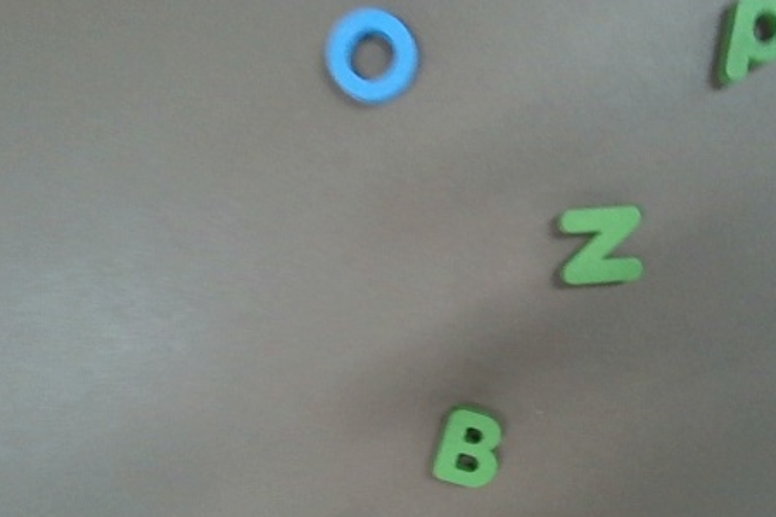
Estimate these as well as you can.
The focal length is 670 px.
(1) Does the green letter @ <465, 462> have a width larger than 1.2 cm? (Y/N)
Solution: Y
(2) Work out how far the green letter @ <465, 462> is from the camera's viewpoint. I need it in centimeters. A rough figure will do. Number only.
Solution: 29
